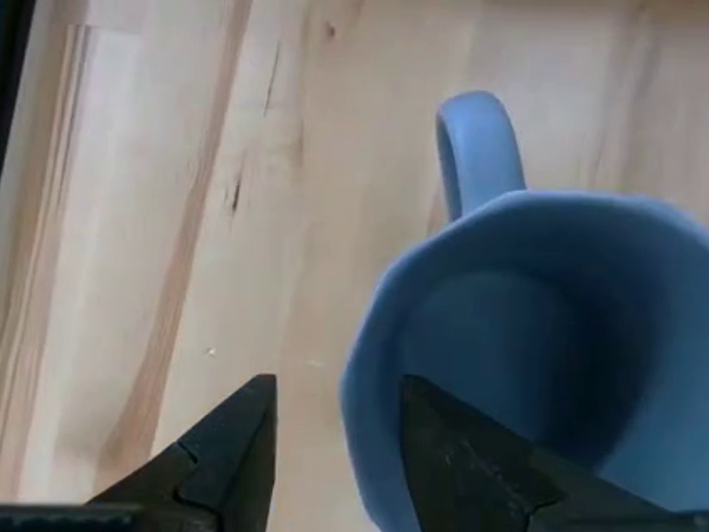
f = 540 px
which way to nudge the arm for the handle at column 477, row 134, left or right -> right
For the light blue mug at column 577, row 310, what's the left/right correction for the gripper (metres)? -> 0.064 to the right
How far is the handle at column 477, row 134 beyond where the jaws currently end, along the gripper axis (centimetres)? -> 3.3
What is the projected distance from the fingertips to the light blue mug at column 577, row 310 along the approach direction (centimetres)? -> 3.7
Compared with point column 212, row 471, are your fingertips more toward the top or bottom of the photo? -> top
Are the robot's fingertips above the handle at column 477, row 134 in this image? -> no
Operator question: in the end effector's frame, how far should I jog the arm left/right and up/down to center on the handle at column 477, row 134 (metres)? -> 0.031 to the right; 0.050 up
